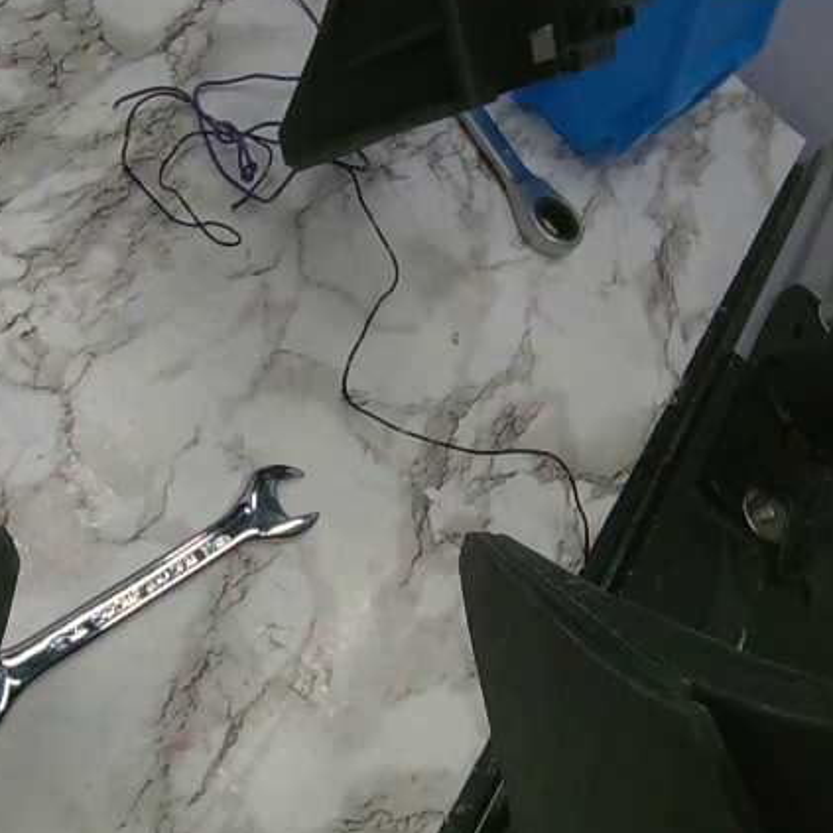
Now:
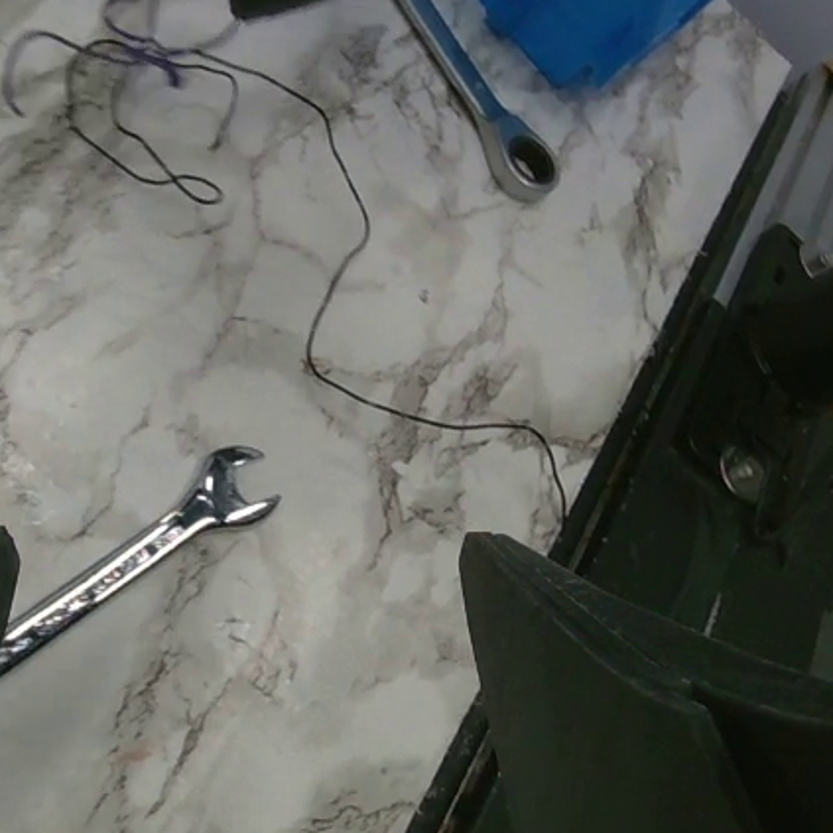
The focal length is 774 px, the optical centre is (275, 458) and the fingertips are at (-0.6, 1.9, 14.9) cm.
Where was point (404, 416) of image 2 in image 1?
[436, 443]
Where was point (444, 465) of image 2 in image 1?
[473, 494]
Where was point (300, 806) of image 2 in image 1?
[333, 806]
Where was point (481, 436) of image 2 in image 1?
[509, 468]
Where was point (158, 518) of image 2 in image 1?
[205, 528]
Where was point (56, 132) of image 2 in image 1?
[123, 183]
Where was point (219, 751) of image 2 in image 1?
[257, 747]
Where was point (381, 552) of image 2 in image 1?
[413, 571]
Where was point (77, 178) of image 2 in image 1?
[141, 222]
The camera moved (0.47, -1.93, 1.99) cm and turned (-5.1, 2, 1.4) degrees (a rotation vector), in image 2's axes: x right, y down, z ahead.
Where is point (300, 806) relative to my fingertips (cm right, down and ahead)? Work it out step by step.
Same point in image 1: (333, 806)
Lens distortion: small
With the camera's turn undone = (333, 806) rotated by (5.1, -2, -1.4) degrees = (312, 724)
Disparity in y = 724 - 806 = -82 px
Pixels from centre = 724 - 458 = 266 px
Depth = (focal length · move down - pixels from centre · move ahead) / disparity = (774 · (-1.93) - 266 · 1.99) / (-82) = (-1493.82 - 529.34) / (-82) = -2023.16 / (-82) = 24.7 cm
Right of the camera = (x - centre x) · depth / focal length = (300 - 275) · 24.7 / 774 = 0.8 cm
Down from the camera = (y - centre y) · depth / focal length = (806 - 458) · 24.7 / 774 = 11.1 cm
From the fingertips = (right, down, depth) - fingertips = (0.8, 11.1, 24.7) - (-0.6, 1.9, 14.9) = (1.4, 9.2, 9.8) cm
If I closed now, would that point be between the fingertips? no
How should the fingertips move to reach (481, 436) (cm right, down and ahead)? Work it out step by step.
Same point in image 1: (509, 468)
Lens distortion: small
With the camera's turn undone = (509, 468) rotated by (5.1, -2, -1.4) degrees = (480, 394)
Disparity in y = 394 - 436 = -42 px
Pixels from centre = 394 - 458 = -64 px
Depth = (focal length · move down - pixels from centre · move ahead) / disparity = (774 · (-1.93) - (-64) · 1.99) / (-42) = (-1493.82 - (-127.36)) / (-42) = -1366.46 / (-42) = 32.5 cm
Right of the camera = (x - centre x) · depth / focal length = (481 - 275) · 32.5 / 774 = 8.6 cm
Down from the camera = (y - centre y) · depth / focal length = (436 - 458) · 32.5 / 774 = -0.9 cm
From the fingertips = (right, down, depth) - fingertips = (8.6, -0.9, 32.5) - (-0.6, 1.9, 14.9) = (9.2, -2.8, 17.6) cm
If I closed now, would that point be between the fingertips? no
